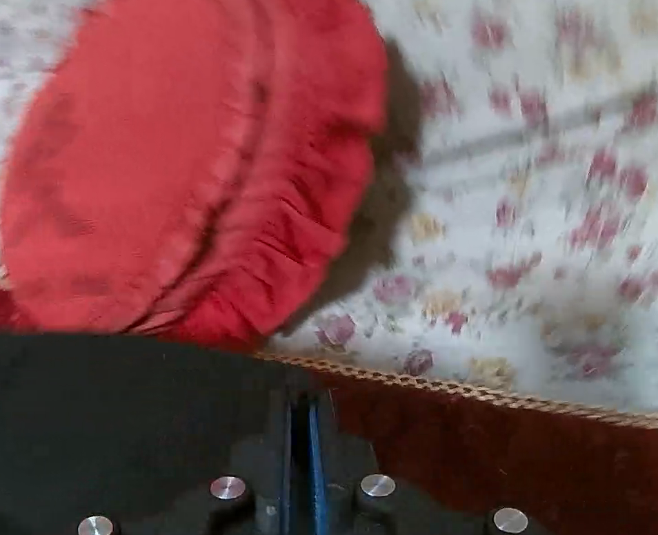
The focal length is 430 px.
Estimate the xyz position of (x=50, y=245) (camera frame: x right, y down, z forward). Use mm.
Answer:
(-210, -20, 273)

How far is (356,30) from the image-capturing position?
232mm

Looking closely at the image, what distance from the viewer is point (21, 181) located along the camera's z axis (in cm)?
30.1

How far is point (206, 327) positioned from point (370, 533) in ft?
0.711

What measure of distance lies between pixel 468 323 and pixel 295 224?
120 millimetres

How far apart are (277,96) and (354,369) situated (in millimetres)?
159

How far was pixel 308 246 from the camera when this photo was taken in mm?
253

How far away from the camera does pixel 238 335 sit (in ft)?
0.864

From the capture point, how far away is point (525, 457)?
0.515ft

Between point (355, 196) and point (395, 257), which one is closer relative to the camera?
point (355, 196)

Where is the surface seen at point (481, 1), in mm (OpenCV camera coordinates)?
(113, -191, 248)

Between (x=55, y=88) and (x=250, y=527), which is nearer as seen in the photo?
(x=250, y=527)

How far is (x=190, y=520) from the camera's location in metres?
0.064

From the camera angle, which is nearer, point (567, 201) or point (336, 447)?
point (336, 447)

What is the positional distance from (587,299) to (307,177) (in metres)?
0.195

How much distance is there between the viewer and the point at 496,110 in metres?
0.266

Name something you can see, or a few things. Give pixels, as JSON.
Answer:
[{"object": "pants", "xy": [66, 426]}]

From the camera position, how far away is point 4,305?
406mm
